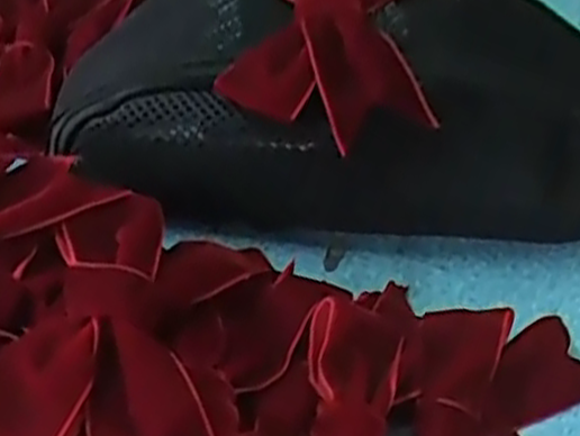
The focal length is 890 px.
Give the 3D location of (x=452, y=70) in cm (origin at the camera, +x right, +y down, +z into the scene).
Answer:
(6.9, -6.3, 37.7)

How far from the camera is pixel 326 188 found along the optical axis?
38.2cm

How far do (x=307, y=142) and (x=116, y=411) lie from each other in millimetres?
134

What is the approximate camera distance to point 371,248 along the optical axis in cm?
40.2

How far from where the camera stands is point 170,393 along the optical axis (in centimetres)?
29.1

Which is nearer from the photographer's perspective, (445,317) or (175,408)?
(175,408)

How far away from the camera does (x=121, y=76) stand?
0.396 meters

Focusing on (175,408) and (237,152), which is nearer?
(175,408)

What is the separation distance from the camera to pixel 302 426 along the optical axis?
32.1cm

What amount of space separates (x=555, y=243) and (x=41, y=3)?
0.967 ft

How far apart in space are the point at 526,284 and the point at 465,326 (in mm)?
55

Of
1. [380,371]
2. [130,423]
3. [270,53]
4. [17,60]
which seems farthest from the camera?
[17,60]

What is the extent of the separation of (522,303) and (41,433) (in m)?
0.210

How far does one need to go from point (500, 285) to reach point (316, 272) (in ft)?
0.273

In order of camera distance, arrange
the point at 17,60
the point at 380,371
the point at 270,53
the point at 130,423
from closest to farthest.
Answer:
the point at 130,423 → the point at 380,371 → the point at 270,53 → the point at 17,60

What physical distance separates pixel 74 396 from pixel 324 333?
0.088 m

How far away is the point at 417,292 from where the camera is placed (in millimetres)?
388

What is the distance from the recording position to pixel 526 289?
0.385m

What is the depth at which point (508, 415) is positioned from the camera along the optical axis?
339 mm

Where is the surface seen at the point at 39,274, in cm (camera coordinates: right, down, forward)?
(-9.1, 2.1, 32.8)

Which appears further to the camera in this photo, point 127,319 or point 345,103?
point 345,103

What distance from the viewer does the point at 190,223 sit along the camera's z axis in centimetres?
41.4

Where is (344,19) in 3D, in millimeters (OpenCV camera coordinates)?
(23, -82, 368)
